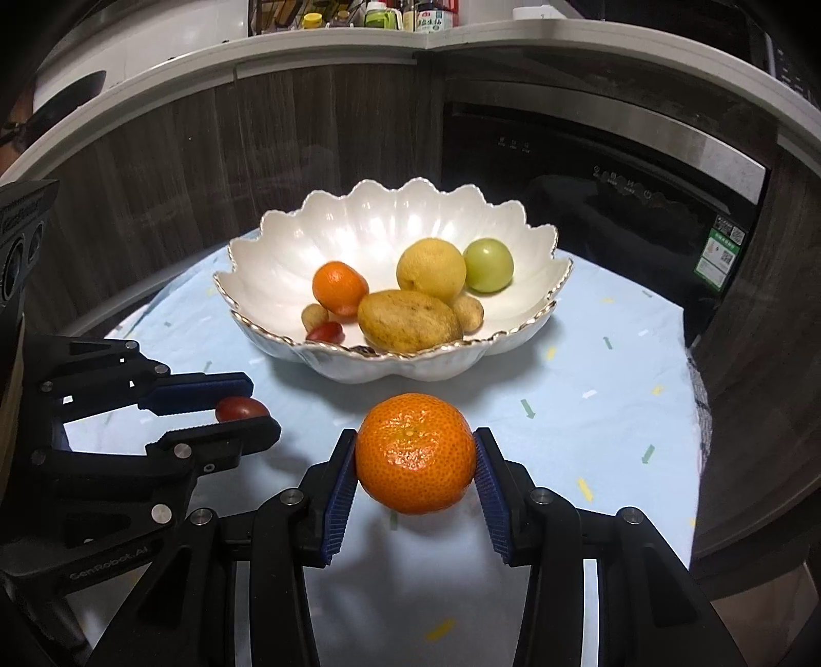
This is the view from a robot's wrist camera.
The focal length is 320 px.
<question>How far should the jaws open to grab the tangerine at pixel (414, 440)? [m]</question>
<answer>It measures about 0.041m.</answer>
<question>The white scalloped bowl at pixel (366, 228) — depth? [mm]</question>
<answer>About 332mm from the camera.</answer>
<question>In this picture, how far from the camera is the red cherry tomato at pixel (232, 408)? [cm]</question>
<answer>The depth is 12.4cm.</answer>
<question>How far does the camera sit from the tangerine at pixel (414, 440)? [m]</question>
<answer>Depth: 0.098m.</answer>
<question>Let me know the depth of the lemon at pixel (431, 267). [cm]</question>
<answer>22.5cm or so.</answer>
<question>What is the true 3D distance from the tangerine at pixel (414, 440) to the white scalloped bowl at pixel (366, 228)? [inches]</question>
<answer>approx 11.5in</answer>
